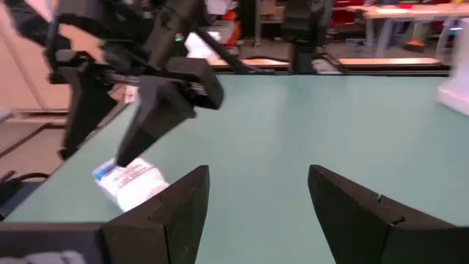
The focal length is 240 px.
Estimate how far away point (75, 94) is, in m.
0.227
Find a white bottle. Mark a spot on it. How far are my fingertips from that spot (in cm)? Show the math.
Where the fingertips would meet: pixel (258, 173), depth ≈ 10.9 cm
White bottle: pixel (131, 182), depth ≈ 22.9 cm
Forward = object depth - fingertip depth = 22.9 - 10.9 = 12.0 cm
Right of the fingertips ≈ -11.1 cm
Down from the fingertips ≈ 2.9 cm
Distance = √(forward² + right² + down²) = √(12.0² + (-11.1)² + 2.9²) = 16.6 cm
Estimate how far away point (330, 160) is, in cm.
30.9
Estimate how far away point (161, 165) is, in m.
0.313
